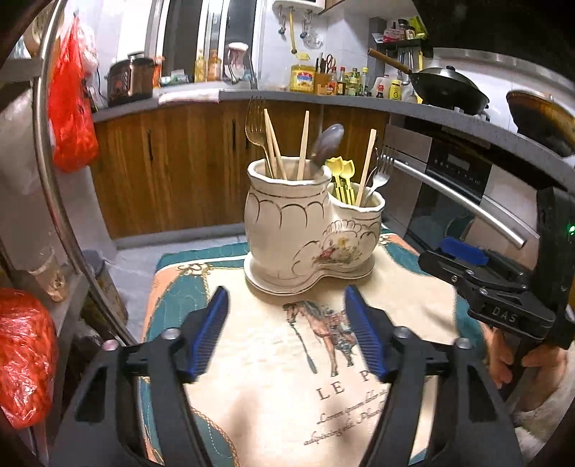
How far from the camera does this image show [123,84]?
0.648 m

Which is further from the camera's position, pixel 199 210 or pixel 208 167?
pixel 199 210

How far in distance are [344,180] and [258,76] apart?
1404 mm

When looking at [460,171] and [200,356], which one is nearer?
[200,356]

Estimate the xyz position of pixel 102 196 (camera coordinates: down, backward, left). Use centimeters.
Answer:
(-20.6, -84.5, 94.4)

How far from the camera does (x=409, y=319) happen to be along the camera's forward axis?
9.45 inches

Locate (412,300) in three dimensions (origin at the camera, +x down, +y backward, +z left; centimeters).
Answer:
(9.1, -26.6, -18.0)

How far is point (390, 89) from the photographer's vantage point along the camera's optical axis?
1021mm

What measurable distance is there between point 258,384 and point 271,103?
1.044 m

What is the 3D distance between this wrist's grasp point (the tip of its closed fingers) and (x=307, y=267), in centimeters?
11.7

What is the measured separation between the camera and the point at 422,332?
221 millimetres

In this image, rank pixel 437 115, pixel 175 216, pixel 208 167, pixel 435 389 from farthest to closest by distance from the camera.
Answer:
pixel 175 216
pixel 208 167
pixel 437 115
pixel 435 389

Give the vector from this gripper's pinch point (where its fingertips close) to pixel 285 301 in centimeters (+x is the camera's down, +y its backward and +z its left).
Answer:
(4.6, -13.5, -0.1)

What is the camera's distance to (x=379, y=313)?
0.298 ft

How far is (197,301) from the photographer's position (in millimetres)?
247

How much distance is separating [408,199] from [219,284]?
573mm

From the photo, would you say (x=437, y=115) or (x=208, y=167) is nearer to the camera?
(x=437, y=115)

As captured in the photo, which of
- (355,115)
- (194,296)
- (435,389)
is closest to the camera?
(435,389)

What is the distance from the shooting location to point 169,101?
72.0 cm

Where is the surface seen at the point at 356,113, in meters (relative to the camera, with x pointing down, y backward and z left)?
(-0.476, -0.735, -0.278)

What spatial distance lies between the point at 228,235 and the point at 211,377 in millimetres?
1099

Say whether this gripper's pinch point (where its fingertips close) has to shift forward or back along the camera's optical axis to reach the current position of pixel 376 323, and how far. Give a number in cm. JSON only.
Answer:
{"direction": "back", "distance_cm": 4.6}

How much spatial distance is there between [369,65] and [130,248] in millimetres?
1928

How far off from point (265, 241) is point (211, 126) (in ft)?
2.891

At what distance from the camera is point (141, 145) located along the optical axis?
801 millimetres

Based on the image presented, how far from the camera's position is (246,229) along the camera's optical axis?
236 mm

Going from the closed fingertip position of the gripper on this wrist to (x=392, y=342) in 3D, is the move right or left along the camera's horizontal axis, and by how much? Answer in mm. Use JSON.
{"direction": "right", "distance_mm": 43}
